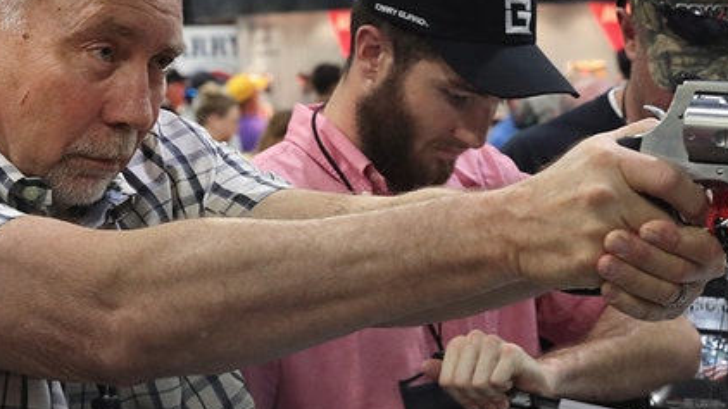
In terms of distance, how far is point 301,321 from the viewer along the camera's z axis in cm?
136

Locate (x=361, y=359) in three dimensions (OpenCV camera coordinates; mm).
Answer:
(-3, 190, 2045)

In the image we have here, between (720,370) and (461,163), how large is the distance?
0.47m

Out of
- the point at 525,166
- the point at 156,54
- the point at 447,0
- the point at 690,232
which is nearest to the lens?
the point at 690,232

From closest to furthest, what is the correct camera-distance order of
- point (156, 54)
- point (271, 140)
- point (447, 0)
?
1. point (156, 54)
2. point (447, 0)
3. point (271, 140)

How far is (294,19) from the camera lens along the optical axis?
14.2m

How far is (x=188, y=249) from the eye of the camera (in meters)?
1.37

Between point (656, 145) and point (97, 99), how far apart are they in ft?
1.73

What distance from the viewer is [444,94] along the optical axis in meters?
2.20

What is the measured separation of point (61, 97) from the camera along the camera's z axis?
1.49m

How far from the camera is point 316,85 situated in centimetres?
699

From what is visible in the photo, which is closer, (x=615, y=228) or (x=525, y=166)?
(x=615, y=228)

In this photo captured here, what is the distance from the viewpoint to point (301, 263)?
134 centimetres

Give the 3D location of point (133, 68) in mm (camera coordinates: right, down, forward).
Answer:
(-210, -125, 1517)

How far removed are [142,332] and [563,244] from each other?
35 cm

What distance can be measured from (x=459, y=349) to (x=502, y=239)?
26.0 inches

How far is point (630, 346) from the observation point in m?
2.16

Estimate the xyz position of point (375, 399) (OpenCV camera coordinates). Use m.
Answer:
(0.01, 0.24, 2.07)

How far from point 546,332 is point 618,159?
46.8 inches

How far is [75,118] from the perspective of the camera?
1495mm

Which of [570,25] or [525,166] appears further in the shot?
[570,25]

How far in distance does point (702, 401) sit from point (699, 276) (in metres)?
1.03
